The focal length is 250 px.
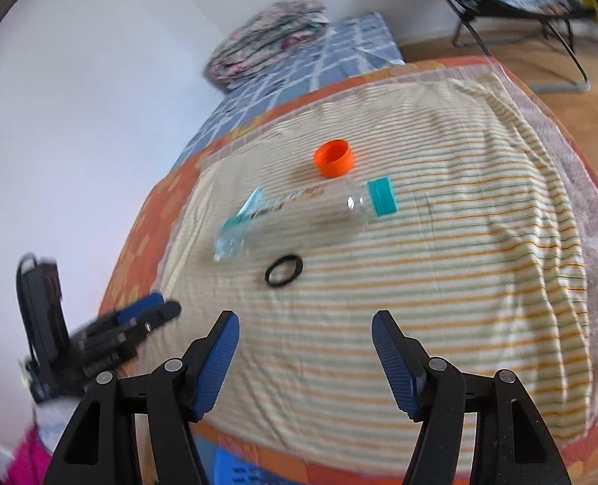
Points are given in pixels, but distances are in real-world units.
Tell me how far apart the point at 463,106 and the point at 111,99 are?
3.972 ft

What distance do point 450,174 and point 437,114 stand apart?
0.346 ft

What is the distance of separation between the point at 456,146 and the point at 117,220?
1.029 m

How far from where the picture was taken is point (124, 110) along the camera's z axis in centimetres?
79.4

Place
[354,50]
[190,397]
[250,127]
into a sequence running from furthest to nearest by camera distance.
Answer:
[354,50] > [250,127] > [190,397]

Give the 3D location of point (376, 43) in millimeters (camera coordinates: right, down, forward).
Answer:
(232, -618, 577)

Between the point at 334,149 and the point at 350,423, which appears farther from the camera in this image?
the point at 334,149

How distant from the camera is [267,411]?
0.185 metres

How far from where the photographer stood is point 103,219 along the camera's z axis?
0.738 metres

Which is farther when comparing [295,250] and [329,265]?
[295,250]

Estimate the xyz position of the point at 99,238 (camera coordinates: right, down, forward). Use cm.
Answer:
(-73.0, -2.1, 71.7)

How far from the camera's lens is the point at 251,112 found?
740 millimetres

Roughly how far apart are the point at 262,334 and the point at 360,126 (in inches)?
11.25

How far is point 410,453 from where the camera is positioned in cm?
11.5

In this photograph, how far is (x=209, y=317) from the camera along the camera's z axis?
0.923ft

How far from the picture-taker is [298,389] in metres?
0.183

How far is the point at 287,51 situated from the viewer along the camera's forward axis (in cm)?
105.1
